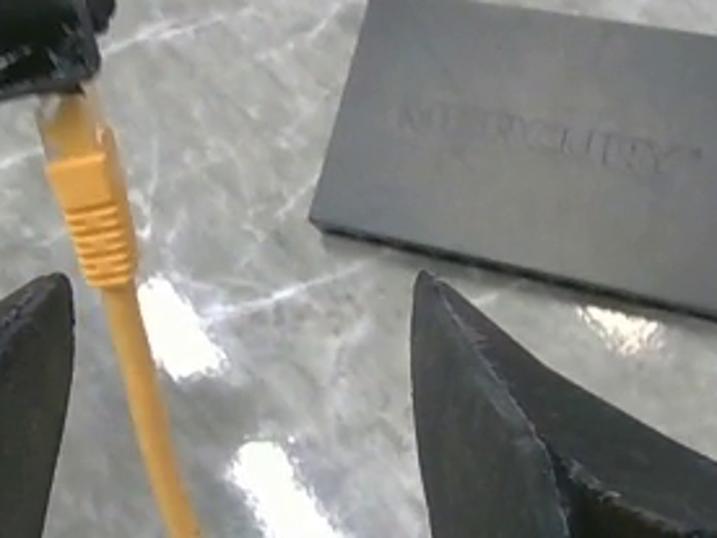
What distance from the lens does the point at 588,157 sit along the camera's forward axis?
0.38 metres

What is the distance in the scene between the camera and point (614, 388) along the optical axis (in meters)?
0.38

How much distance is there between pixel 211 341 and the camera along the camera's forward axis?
41.7 centimetres

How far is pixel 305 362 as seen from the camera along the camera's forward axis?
0.41 metres

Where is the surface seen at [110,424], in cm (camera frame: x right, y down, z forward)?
(-10.2, 6.4, 41.9)

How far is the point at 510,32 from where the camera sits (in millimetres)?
390

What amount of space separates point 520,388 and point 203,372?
322 millimetres

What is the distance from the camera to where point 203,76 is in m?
0.44

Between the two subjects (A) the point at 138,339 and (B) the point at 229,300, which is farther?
(B) the point at 229,300

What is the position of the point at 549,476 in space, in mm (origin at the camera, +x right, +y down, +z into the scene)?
(15, 16, 82)

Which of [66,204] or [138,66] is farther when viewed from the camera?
[138,66]

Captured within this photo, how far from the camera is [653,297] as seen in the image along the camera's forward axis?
363 millimetres

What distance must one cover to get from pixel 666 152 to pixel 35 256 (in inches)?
10.35

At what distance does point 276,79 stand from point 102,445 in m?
0.17

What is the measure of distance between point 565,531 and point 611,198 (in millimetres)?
308

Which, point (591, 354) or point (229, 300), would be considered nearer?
point (591, 354)

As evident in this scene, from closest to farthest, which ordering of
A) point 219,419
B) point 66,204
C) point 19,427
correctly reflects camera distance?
point 19,427 → point 66,204 → point 219,419

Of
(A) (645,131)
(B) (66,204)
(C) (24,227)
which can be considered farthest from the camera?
(C) (24,227)

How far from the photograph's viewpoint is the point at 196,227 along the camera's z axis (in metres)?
0.43

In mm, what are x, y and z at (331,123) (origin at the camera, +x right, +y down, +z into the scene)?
(-12, -61, 424)

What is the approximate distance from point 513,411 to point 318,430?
30.9 cm

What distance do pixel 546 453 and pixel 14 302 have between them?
0.248 ft

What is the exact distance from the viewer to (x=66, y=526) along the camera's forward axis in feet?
1.36
